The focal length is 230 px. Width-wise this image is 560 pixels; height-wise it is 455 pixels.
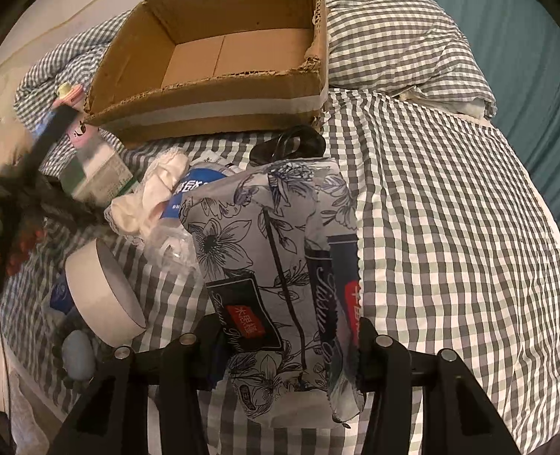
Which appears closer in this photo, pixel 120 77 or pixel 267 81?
pixel 267 81

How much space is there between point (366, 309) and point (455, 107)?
0.438 metres

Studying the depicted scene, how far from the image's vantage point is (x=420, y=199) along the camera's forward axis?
211mm

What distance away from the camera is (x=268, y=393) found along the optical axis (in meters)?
0.079

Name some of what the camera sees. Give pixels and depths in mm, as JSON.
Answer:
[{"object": "tissue pack", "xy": [279, 269], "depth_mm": 71}, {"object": "carton", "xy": [226, 53], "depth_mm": 291}]

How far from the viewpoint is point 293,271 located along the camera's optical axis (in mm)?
70

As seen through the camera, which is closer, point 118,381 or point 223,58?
point 118,381

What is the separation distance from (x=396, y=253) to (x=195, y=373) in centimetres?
17.1

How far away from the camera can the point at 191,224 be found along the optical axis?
75 millimetres

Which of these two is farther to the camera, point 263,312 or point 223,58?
point 223,58

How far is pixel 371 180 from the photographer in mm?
214

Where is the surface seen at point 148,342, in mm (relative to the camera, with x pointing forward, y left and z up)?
(147, 108, -92)

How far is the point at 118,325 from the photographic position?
11.6 cm

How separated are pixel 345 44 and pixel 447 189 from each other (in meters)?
0.271

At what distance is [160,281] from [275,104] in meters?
0.187

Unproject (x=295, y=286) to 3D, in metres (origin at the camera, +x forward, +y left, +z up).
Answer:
(0.070, -0.005, -0.019)

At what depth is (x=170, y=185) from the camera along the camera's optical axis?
0.170 m

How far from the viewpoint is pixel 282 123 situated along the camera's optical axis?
8.76 inches
